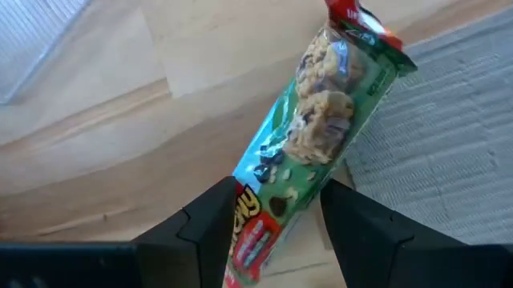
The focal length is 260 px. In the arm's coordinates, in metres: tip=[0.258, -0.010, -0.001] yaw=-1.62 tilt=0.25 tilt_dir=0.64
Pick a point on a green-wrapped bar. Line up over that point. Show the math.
Green-wrapped bar: pixel (321, 137)
Where the gripper would land: (282, 191)
Gap right in the picture: about 0.014 m
Gap up in the picture: about 0.026 m
Picture right, in the arm's axes = (cos(yaw), sin(yaw)) = (cos(-1.62), sin(-1.62)) = (-0.049, -0.999)
Picture up, in the arm's axes = (-sin(yaw), cos(yaw)) = (0.999, -0.049)
Move = gap right * picture right + gap up * picture up = 0.014 * (-0.049, -0.999) + 0.026 * (0.999, -0.049) = (0.025, -0.015) m
New position = tip + move = (0.258, -0.010) + (0.025, -0.015) = (0.283, -0.025) m
Length of the move = sqrt(0.025^2 + (-0.015)^2) = 0.029 m
Already lined up (within 0.02 m)? 0.029 >= 0.02, so no
